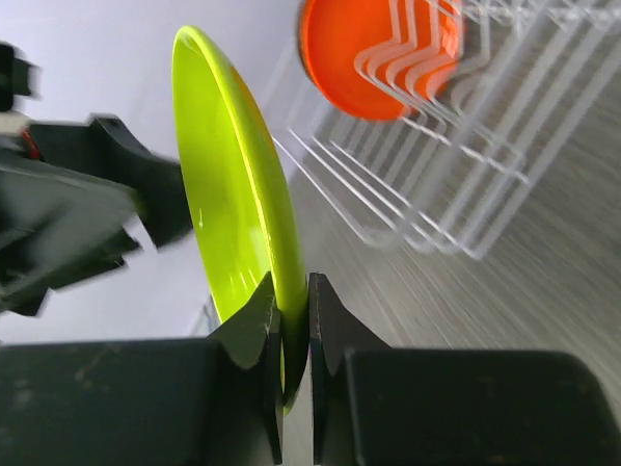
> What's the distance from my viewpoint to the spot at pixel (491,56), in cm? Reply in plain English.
Measured from the camera, the spot at pixel (491,56) is 34.2 centimeters away.
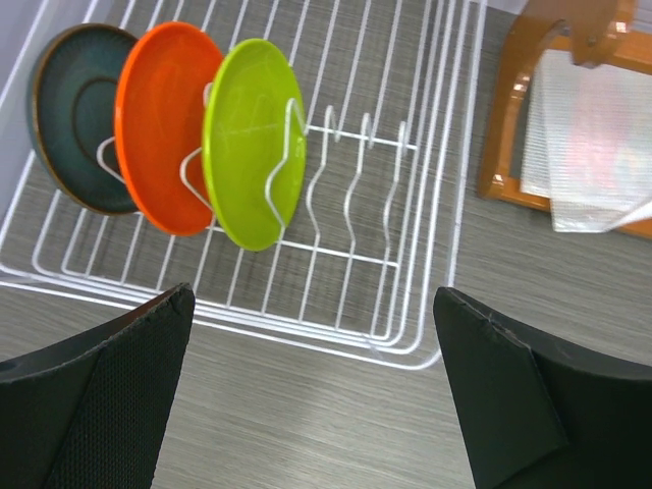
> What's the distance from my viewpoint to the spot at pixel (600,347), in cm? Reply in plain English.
Measured from the camera, the spot at pixel (600,347) is 35.0 centimeters away.
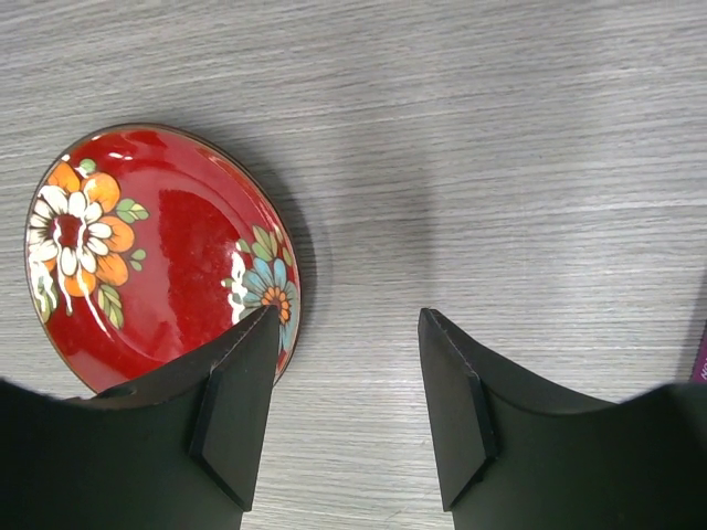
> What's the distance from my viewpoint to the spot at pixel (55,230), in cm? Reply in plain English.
Measured from the camera, the spot at pixel (55,230) is 22.0 centimeters away.
